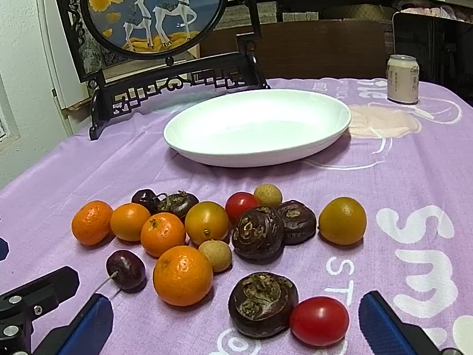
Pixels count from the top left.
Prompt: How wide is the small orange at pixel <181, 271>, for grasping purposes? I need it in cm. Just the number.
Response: 3.9

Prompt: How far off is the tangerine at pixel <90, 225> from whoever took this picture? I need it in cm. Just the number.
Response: 24.7

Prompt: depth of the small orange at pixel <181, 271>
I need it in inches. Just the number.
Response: 7.1

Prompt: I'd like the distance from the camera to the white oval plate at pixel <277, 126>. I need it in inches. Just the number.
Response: 16.6

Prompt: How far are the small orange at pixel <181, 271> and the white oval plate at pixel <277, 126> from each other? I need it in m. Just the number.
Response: 0.305

